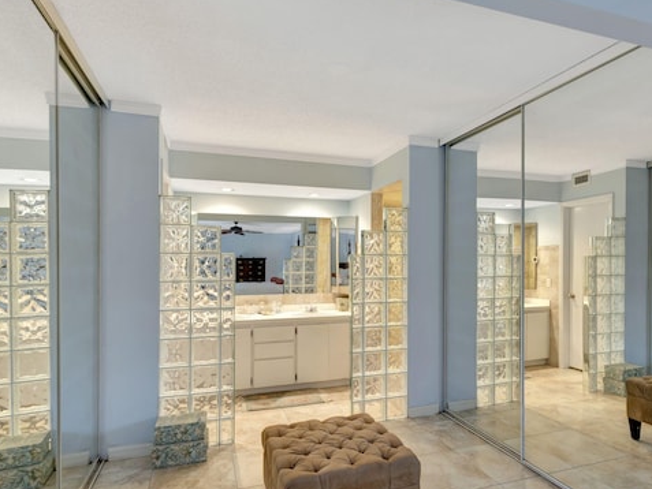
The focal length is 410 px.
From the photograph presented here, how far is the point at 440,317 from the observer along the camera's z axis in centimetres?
369

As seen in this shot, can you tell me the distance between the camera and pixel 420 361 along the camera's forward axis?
362cm

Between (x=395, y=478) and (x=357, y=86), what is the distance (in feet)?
7.42

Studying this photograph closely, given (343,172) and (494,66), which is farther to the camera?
(343,172)

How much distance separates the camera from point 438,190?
3.70m

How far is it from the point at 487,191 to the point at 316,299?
2468 mm

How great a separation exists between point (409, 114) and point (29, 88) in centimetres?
232

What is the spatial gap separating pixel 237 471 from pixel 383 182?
2871 mm

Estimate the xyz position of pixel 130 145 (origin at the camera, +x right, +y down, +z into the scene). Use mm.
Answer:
(-1383, -705, 3023)

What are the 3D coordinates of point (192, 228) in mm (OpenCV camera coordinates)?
(-1007, -117, 3179)

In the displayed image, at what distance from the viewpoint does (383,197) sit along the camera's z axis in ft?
15.1

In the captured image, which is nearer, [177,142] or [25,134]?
[25,134]

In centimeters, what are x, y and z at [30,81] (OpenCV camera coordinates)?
(-120, -67, 176)

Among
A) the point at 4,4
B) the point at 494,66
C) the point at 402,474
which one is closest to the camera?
the point at 4,4

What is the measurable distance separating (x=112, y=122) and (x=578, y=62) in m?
3.02

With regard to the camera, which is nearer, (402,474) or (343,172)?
(402,474)

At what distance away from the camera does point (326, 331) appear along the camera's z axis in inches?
175

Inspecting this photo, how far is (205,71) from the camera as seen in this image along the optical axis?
2493 mm

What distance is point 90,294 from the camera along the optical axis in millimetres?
2729

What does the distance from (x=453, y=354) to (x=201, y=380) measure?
215cm

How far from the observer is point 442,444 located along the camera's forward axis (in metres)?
3.08

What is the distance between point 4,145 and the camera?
1.51 meters

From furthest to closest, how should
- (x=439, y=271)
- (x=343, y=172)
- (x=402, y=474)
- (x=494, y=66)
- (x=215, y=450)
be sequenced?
(x=343, y=172) → (x=439, y=271) → (x=215, y=450) → (x=494, y=66) → (x=402, y=474)
